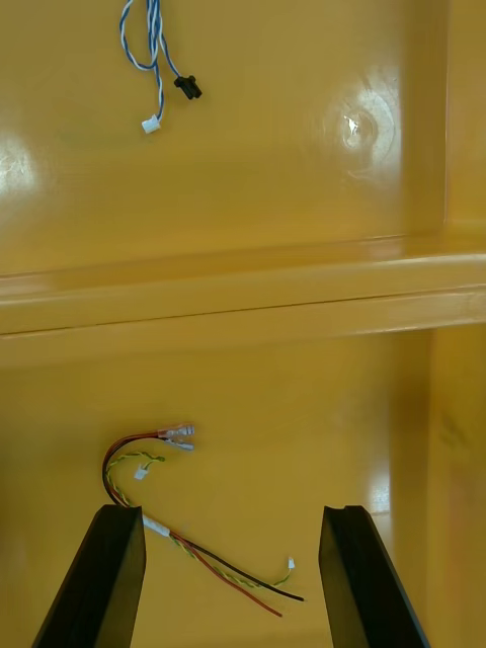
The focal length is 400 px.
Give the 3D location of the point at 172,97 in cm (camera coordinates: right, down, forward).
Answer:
(-3.1, -11.3, 19.9)

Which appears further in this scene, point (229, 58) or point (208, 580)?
point (208, 580)

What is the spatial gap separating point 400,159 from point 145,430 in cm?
20.9

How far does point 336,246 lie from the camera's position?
0.700 feet

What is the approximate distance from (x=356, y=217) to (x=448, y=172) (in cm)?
5.3

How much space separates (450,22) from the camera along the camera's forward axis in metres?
0.195

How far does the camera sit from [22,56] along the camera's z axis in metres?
0.193

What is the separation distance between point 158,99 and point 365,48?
0.106 m

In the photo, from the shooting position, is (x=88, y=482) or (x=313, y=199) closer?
(x=313, y=199)

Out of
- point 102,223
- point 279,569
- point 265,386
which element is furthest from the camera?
point 279,569

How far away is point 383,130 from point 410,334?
4.44 inches

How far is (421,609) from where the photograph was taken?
0.904ft

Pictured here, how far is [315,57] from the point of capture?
197mm

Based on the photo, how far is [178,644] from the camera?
27.5 cm

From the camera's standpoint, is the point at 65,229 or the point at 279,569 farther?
the point at 279,569

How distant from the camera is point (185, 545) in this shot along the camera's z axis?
0.256 m

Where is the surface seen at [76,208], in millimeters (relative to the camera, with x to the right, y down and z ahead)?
(-83, -61, 210)

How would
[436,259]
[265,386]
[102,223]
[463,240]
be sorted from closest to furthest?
[436,259], [463,240], [102,223], [265,386]

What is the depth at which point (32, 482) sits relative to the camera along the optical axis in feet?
0.803

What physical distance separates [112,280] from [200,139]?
90mm

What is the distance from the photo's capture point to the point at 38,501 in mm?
248

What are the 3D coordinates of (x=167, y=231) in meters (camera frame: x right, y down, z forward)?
(-0.036, -0.049, 0.214)

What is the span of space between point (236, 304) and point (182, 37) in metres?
0.139
